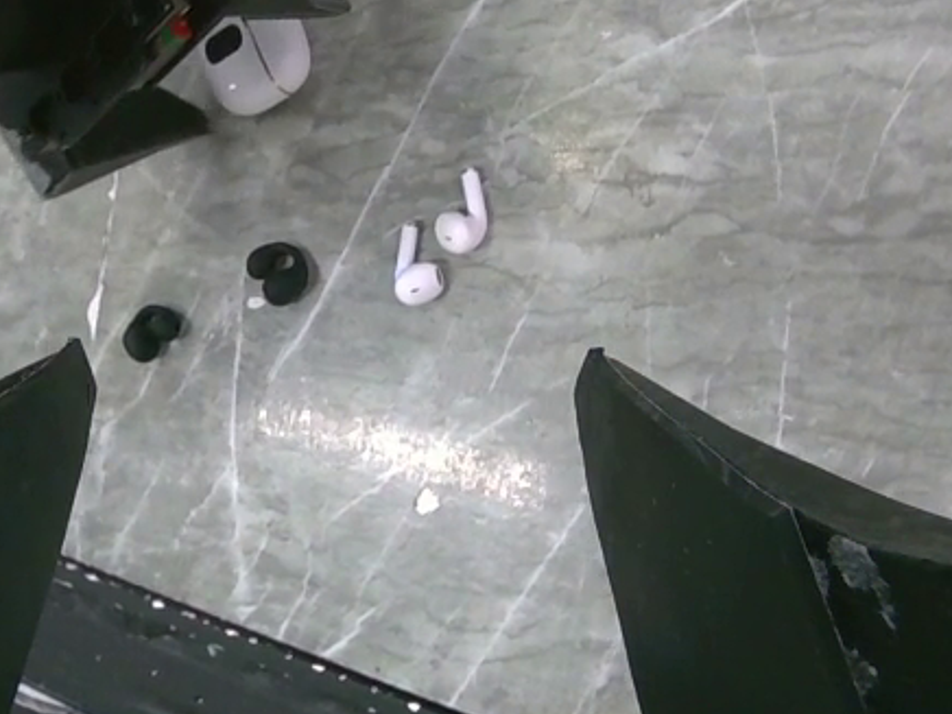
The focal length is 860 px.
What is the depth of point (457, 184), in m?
0.323
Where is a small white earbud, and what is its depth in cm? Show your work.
Position in the image: (459, 228)
Edges: (447, 251), (482, 191)
Span in the image = √((482 - 447)² + (251 - 191)²) = 69 px
Physical span ≈ 2.6 cm
Depth = focal length · physical span / span in the image = 860 · 2.6 / 69 = 32.4 cm
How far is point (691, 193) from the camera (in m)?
0.288
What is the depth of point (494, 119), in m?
0.318
